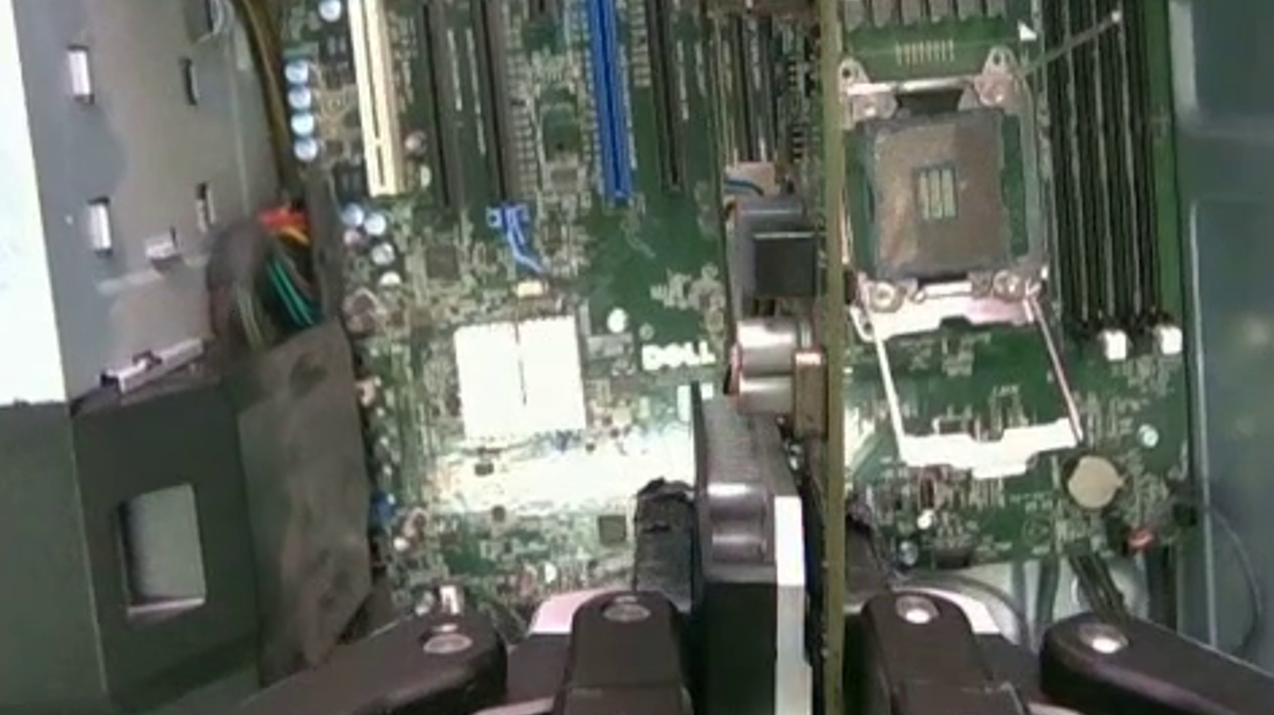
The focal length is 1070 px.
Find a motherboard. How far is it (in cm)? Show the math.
Position in the image: (514, 381)
Opposite edges: (347, 272), (1169, 116)
Size in the image = √((1169 − 347)² + (272 − 116)²) = 837 px
Actual size ≈ 30.7 cm
Depth = focal length × actual size ÷ size in the image = 1070 × 30.7 ÷ 837 = 39.2 cm
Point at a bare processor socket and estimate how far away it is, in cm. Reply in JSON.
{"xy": [951, 192], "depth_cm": 39.0}
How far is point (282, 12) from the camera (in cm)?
38.1
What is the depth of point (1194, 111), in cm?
38.0
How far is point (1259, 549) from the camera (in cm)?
36.1
